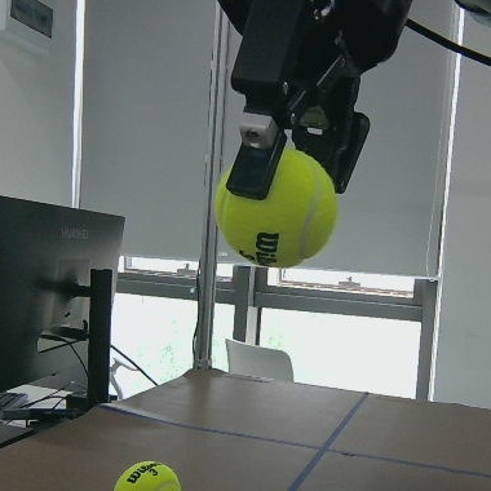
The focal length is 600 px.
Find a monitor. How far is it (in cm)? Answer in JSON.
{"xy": [44, 260], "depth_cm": 105.2}
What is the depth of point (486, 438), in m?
1.02
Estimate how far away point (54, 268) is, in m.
1.09
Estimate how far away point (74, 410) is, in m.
1.19
